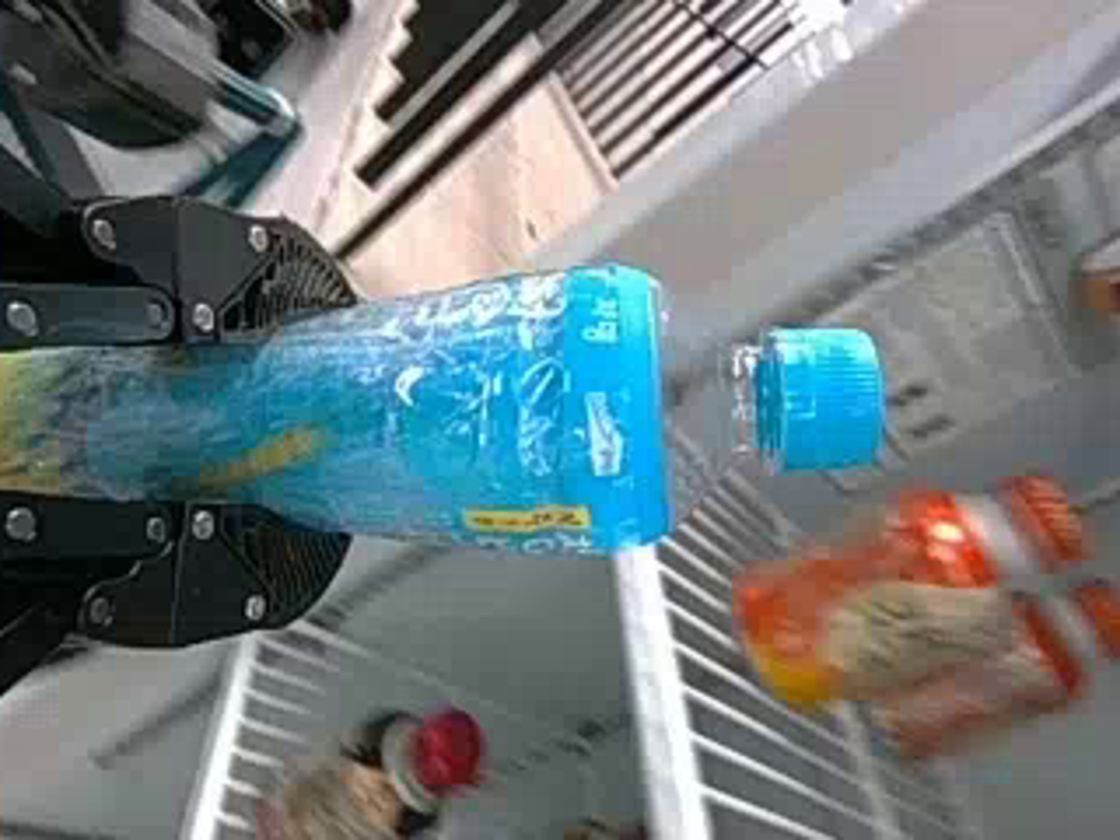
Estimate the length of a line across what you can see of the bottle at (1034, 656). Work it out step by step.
Physical size ≈ 12.4 cm
Endpoints: (905, 751), (1117, 596)
Size in the image = sqrt((1117 - 905)^2 + (751 - 596)^2) = 263 px
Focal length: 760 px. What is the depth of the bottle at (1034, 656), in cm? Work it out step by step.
Distance from the camera = focal length * physical size / size in the image = 760 * 12.4 / 263 = 35.8 cm
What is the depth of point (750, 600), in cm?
30.8
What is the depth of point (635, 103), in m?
3.893
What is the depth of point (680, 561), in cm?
32.1
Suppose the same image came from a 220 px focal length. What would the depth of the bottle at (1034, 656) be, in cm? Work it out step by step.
Distance from the camera = focal length * physical size / size in the image = 220 * 12.4 / 263 = 10.4 cm
